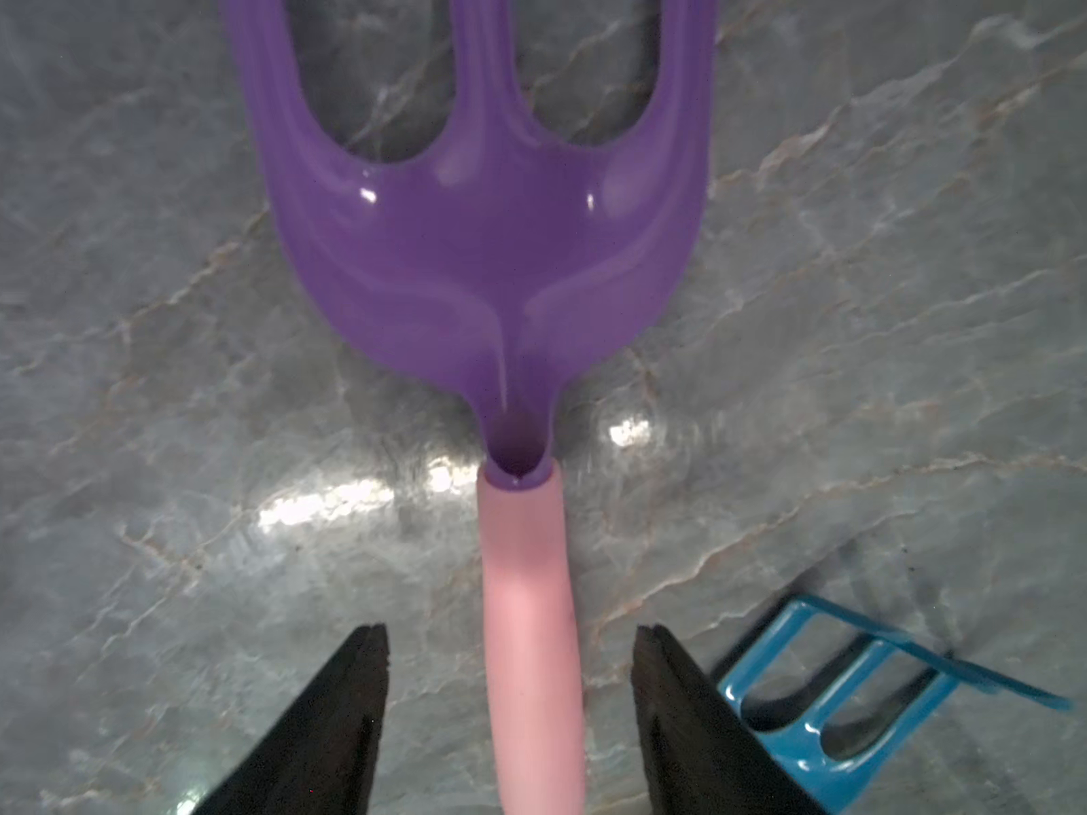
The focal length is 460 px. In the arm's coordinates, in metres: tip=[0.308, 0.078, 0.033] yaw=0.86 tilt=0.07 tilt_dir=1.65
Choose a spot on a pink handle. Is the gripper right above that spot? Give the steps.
Pink handle: at (530, 625)
Going straight down, the gripper lands at: (507, 643)
Error right in the image ≈ 0.005 m
Error up in the image ≈ 0.005 m
Image right, in the arm's axes = (cos(yaw), sin(yaw)) = (cos(0.86), sin(0.86)) = (0.652, 0.758)
Image up, in the arm's axes = (-sin(yaw), cos(yaw)) = (-0.758, 0.652)
Move = error right × image right + error up × image up = 0.005 × (0.652, 0.758) + 0.005 × (-0.758, 0.652) = (-0.001, 0.007) m
Target = tip + move = (0.308, 0.078) + (-0.001, 0.007) = (0.307, 0.085) m
Length of the move = √((-0.001)² + 0.007²) = 0.007 m
Lined up (within 0.02 m)? 0.007 < 0.02, so yes
